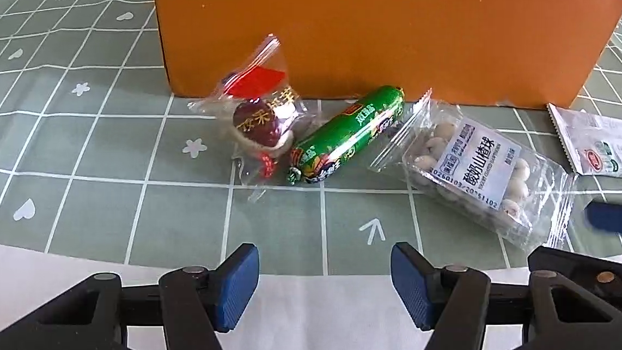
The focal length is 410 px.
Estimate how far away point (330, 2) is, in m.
0.202
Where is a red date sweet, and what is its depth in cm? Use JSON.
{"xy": [263, 124], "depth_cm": 19.4}
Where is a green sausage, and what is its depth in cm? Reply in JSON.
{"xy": [350, 134], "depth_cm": 21.1}
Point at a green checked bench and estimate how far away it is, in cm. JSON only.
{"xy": [49, 118], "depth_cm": 22.5}
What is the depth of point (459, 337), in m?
0.070
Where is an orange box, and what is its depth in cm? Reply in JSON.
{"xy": [377, 8], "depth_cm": 20.6}
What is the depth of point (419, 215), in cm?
20.6
